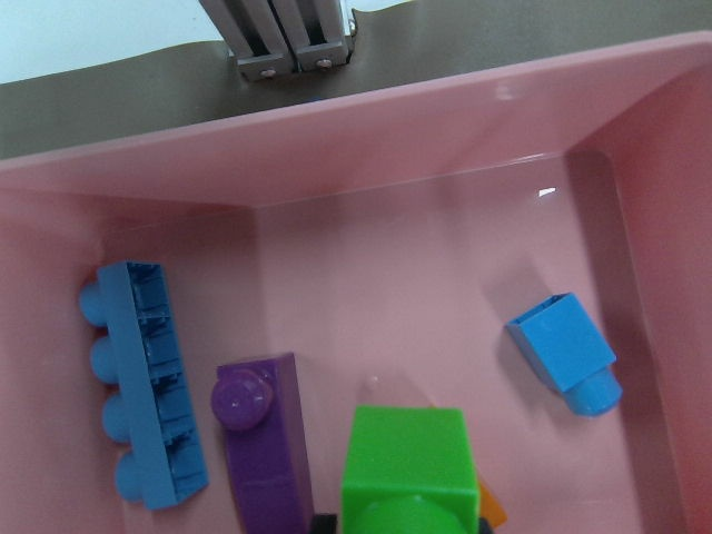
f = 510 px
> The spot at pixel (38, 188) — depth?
9.3 in
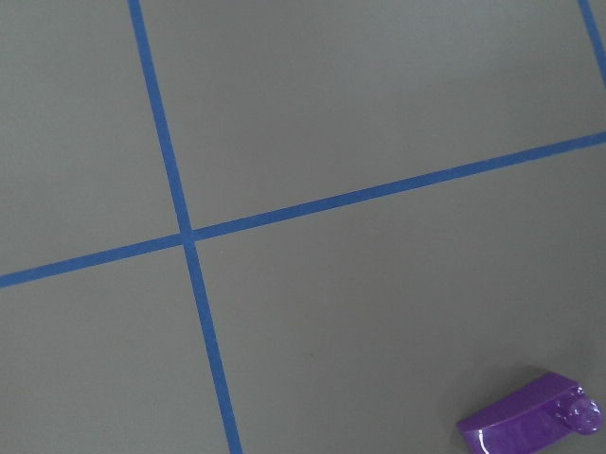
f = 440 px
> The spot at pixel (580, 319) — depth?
14.8 in
